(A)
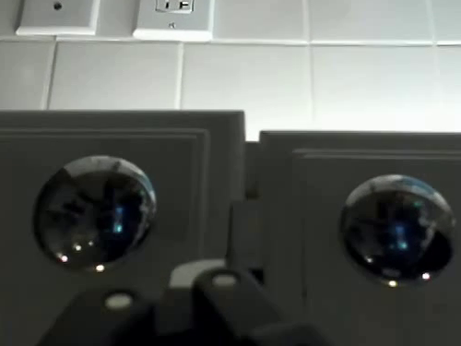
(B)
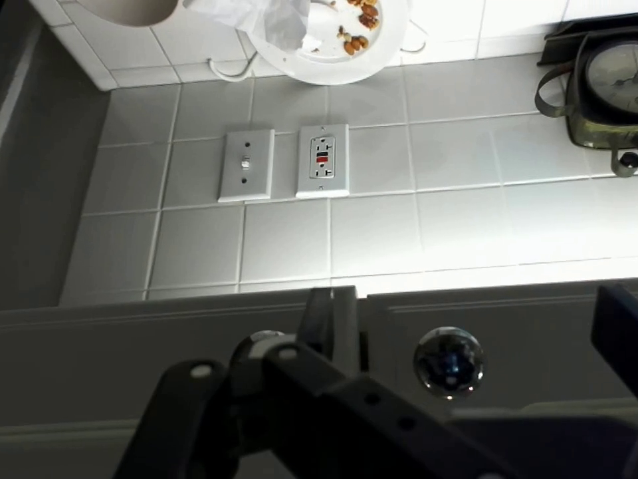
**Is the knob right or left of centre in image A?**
Left

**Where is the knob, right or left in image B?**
Right

